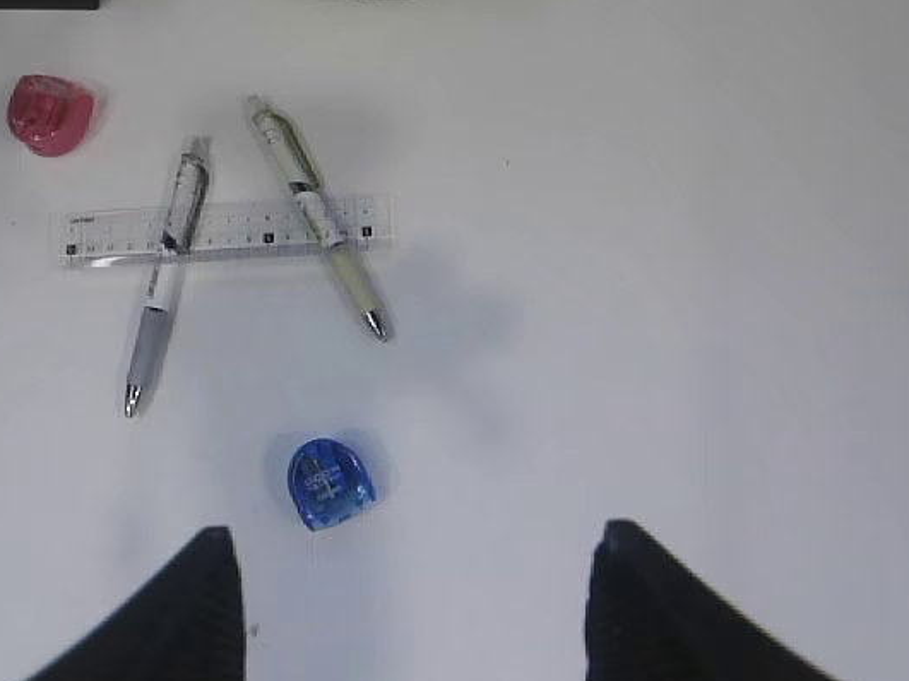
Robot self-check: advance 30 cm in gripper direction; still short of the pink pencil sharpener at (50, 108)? yes
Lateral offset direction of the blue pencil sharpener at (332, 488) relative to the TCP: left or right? left
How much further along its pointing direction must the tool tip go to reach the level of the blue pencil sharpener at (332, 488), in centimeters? 23.7 cm
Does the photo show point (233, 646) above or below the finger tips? below
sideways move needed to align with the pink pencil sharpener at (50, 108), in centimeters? left: 17.7 cm
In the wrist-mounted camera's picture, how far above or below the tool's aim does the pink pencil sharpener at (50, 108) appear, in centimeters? up: 1.7 cm
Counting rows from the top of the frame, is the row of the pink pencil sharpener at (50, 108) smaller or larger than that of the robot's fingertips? smaller
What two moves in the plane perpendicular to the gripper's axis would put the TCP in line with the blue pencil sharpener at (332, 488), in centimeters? left: 3.2 cm; down: 13.9 cm
